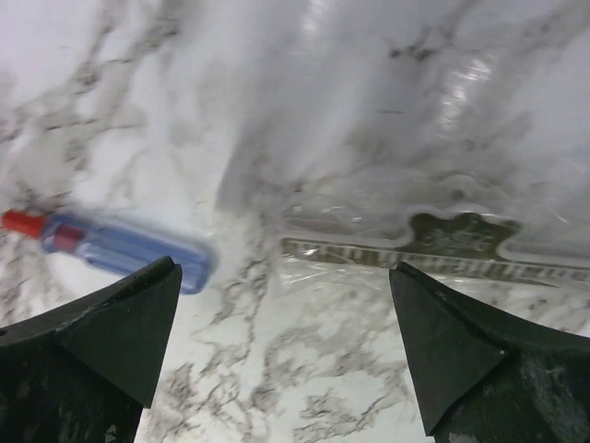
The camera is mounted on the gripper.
[request] Give the depth of the point at 148,306 relative to the camera. A rough figure will do.
[reply] 12 cm.
[request] Who's farther from the camera here, the point at 7,119 or the point at 474,82?
[reply] The point at 7,119.
[request] For this image, is the camera closer to the point at 497,105 or not, when compared with the point at 357,220?
[reply] Yes.
[request] Depth reading at the point at 442,368? A rough figure will do.
[reply] 10 cm.
[request] From the camera, how far is the point at 518,109? A rough figure will do.
[reply] 13 cm.
